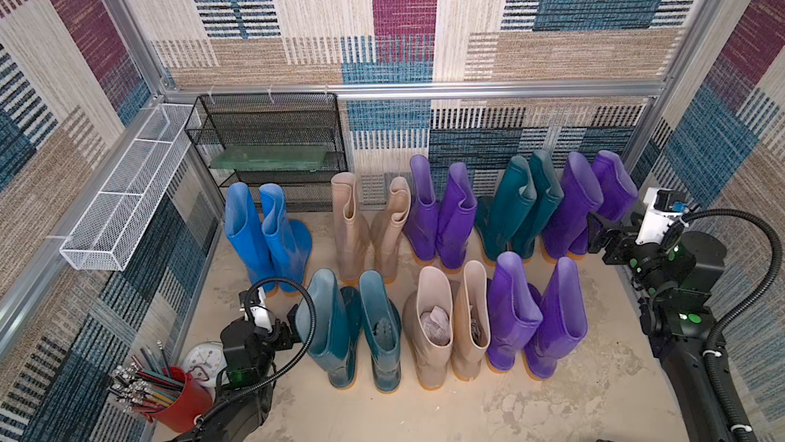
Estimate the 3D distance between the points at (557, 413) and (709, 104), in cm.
72.8
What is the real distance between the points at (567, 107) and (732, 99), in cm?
33.6
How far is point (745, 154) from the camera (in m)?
0.764
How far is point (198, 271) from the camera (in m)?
1.131
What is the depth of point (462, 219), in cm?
89.2
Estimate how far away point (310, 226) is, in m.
1.191
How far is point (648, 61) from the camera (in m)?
0.932
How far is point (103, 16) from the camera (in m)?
0.782
